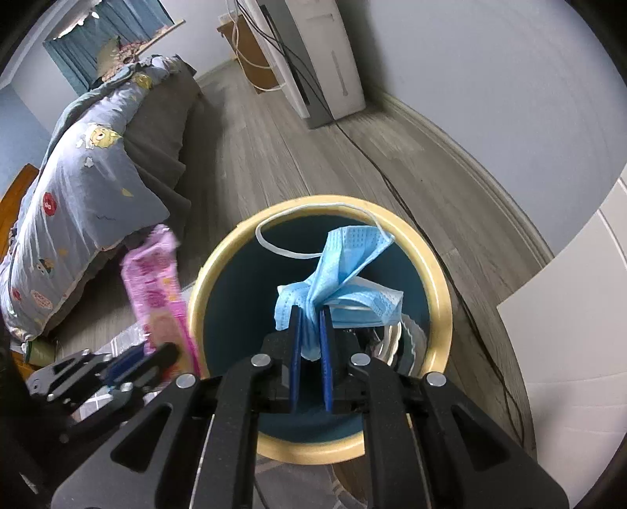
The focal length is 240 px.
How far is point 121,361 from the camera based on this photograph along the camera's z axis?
11.1 centimetres

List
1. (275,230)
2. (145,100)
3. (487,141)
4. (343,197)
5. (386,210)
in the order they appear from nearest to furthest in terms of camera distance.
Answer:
(386,210) → (343,197) → (275,230) → (487,141) → (145,100)

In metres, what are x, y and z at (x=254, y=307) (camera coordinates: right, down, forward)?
(-0.075, 0.070, 0.315)

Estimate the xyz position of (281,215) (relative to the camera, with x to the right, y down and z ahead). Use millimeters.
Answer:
(-32, -45, 262)

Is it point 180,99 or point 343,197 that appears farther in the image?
point 180,99

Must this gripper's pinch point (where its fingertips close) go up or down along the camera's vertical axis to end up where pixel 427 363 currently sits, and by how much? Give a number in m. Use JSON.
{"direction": "down", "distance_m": 0.045}

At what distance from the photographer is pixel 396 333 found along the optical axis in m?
0.335

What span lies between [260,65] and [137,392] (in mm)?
1442

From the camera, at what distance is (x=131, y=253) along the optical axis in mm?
145

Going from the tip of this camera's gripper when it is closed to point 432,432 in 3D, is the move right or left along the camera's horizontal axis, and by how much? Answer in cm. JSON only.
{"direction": "right", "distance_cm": 3.4}

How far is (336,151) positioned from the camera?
684 millimetres

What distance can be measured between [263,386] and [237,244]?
216mm

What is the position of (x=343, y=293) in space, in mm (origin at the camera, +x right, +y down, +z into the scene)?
(16, 18, 114)

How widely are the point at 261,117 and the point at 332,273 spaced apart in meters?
1.093

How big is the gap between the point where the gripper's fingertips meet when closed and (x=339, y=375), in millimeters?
57

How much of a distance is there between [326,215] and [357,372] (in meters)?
0.200

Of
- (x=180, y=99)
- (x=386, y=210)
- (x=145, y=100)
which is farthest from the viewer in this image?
(x=180, y=99)

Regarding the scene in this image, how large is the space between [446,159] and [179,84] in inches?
62.79

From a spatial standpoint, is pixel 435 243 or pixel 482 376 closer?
pixel 482 376

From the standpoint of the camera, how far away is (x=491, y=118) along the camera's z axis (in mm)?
304

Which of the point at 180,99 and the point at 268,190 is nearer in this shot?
the point at 268,190

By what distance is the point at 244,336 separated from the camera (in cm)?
30.0

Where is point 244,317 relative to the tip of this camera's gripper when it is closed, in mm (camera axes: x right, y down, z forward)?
(-88, 44, 173)

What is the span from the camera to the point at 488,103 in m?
0.286

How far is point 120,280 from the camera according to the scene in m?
0.774

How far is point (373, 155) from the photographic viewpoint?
629 millimetres

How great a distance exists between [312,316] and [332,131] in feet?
2.534
